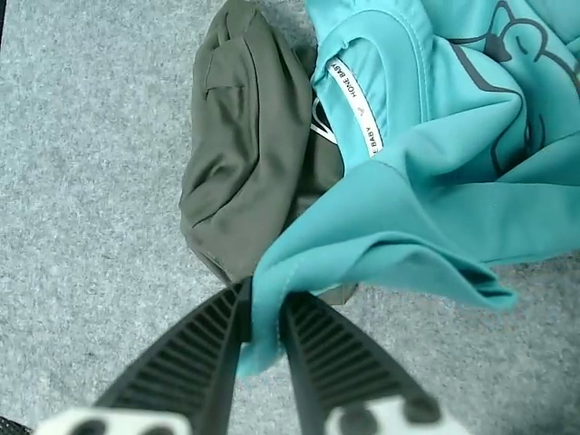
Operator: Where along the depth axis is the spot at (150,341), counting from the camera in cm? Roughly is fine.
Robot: 32 cm
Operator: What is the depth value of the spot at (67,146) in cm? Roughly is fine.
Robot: 36 cm
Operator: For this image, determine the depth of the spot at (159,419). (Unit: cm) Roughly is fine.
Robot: 7 cm
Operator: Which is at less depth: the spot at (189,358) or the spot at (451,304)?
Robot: the spot at (189,358)
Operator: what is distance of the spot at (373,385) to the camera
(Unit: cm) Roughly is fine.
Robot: 8 cm
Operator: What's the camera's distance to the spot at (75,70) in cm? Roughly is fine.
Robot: 36 cm
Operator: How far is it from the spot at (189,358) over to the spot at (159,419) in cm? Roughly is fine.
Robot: 2 cm
